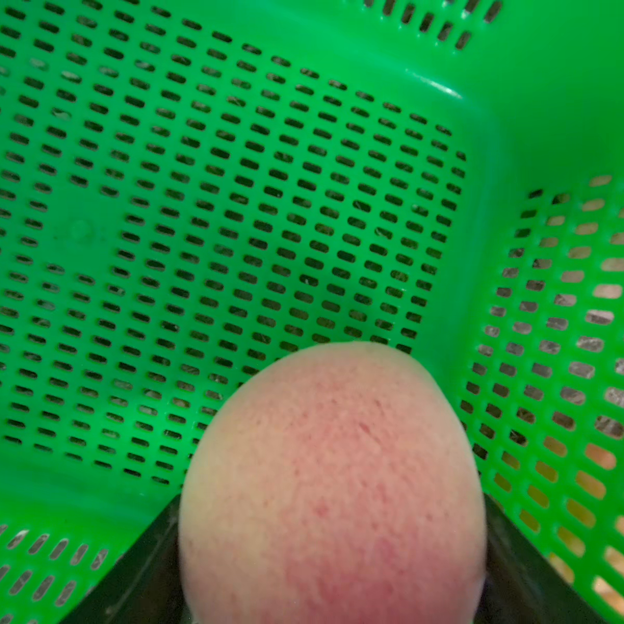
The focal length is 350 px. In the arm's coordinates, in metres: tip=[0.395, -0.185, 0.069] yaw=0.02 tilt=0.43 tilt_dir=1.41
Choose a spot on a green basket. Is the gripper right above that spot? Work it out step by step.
Green basket: at (143, 196)
Where the gripper would land: (319, 433)
Error right in the image ≈ -0.067 m
Error up in the image ≈ 0.089 m
Image right, in the arm's axes = (cos(yaw), sin(yaw)) = (cos(0.02), sin(0.02)) = (1.000, 0.020)
Image up, in the arm's axes = (-sin(yaw), cos(yaw)) = (-0.020, 1.000)
Move = error right · image right + error up · image up = -0.067 · (1.000, 0.020) + 0.089 · (-0.020, 1.000) = (-0.069, 0.088) m
Goal = tip + move = (0.395, -0.185) + (-0.069, 0.088) = (0.326, -0.097) m
Distance to move = √((-0.069)² + 0.088²) = 0.112 m
Lined up (within 0.02 m)? 0.112 ≥ 0.02, so no
